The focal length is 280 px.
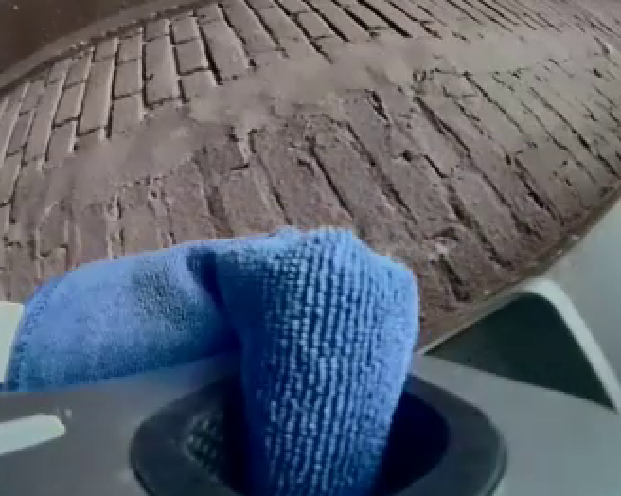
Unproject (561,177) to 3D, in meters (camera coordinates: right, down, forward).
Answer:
(0.380, -0.096, 0.337)

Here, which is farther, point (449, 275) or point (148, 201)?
point (148, 201)

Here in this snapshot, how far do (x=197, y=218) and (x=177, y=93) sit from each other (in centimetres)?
24.3

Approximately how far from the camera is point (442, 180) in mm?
336

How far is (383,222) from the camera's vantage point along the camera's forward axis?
1.041 feet

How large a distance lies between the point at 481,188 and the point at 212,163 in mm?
353

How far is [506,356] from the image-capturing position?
0.11m

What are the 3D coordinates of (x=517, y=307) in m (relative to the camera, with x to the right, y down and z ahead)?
(0.083, 0.027, 0.101)

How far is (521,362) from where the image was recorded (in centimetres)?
10.1

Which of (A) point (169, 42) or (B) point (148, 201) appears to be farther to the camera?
(A) point (169, 42)

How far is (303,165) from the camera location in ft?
1.14

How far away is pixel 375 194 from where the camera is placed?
13.04 inches

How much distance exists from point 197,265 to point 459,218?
0.986 feet

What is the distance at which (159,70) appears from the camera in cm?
42.8

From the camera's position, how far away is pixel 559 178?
33.6 cm

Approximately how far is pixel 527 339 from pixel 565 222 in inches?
13.38

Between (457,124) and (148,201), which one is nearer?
(148,201)

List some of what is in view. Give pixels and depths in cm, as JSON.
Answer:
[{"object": "brick wall", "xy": [283, 124], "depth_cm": 37.3}]
